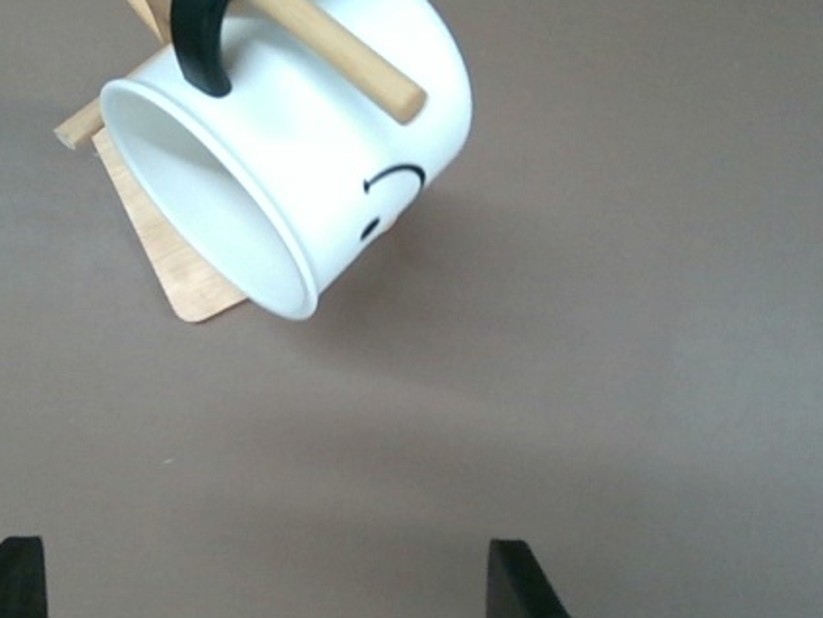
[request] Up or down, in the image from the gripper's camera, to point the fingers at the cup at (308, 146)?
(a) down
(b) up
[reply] b
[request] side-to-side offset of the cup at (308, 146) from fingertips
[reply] right by 0.9 centimetres
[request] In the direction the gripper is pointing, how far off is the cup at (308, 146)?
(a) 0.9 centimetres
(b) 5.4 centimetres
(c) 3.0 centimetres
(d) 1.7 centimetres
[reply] b
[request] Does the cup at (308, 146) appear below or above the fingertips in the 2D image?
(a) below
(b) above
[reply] b
